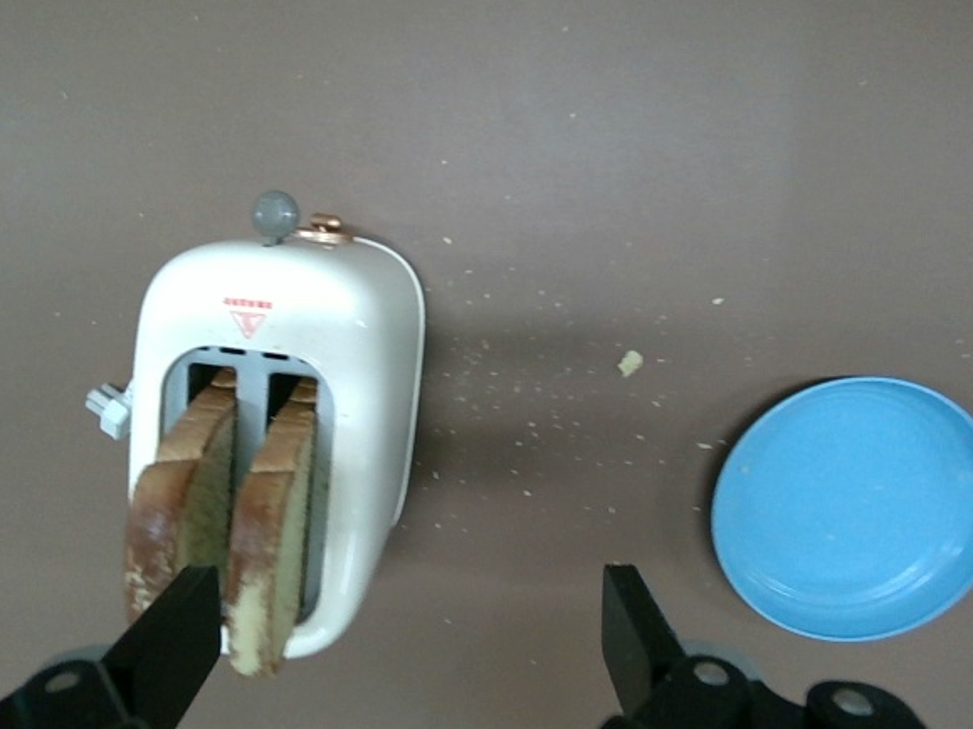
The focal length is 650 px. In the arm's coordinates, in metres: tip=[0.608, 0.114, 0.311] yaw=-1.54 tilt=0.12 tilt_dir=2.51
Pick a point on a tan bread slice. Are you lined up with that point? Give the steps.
Tan bread slice: at (264, 595)
Where the gripper would land: (473, 338)
Offset right in the image ≈ -0.073 m
Offset up in the image ≈ -0.059 m
Image right, in the arm's axes = (cos(yaw), sin(yaw)) = (cos(-1.54), sin(-1.54)) = (0.031, -1.000)
Image up, in the arm's axes = (-sin(yaw), cos(yaw)) = (1.000, 0.031)
Move = offset right * image right + offset up * image up = -0.073 * (0.031, -1.000) + (-0.059) * (1.000, 0.031) = (-0.061, 0.071) m
Goal = tip + move = (0.608, 0.114) + (-0.061, 0.071) = (0.547, 0.185) m
Distance to move = sqrt((-0.061)^2 + 0.071^2) = 0.094 m
Lined up (within 0.02 m)? 0.094 >= 0.02, so no
